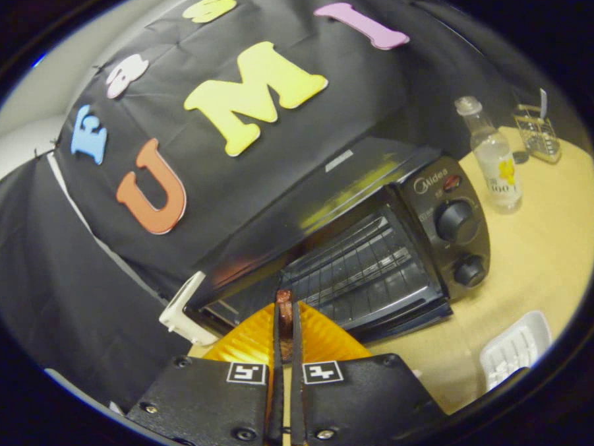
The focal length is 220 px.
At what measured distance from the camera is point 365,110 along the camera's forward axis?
45.3 cm

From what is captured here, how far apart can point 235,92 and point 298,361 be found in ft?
2.051

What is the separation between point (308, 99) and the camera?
1.499 ft

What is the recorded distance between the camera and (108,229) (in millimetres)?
602

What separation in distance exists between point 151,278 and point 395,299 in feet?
2.811

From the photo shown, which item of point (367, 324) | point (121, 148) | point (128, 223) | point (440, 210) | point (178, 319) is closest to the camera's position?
point (440, 210)

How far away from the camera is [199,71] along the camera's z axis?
0.424 metres

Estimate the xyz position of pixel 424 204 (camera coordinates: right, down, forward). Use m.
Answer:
(0.098, -0.016, 0.140)

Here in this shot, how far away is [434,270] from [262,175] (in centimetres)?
46.9

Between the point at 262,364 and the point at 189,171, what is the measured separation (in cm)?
61.4

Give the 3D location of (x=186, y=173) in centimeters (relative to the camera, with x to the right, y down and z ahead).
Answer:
(-32.5, -16.5, 55.0)

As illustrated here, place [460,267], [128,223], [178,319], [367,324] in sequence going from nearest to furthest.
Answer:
[460,267], [367,324], [178,319], [128,223]

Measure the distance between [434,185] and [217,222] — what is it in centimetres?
57.3

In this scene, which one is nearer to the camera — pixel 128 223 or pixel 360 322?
pixel 360 322

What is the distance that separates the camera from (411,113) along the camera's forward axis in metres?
0.437

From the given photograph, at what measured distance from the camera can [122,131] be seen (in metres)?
0.494

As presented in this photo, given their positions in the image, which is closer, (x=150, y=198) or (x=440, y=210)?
(x=440, y=210)

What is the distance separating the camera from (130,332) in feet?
1.949

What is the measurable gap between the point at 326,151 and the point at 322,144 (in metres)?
0.021

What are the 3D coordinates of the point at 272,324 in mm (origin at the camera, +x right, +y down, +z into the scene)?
(-13, 65, 108)

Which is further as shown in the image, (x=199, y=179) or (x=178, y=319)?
(x=199, y=179)

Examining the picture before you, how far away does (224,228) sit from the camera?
600 millimetres

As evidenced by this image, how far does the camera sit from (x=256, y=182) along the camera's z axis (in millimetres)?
542
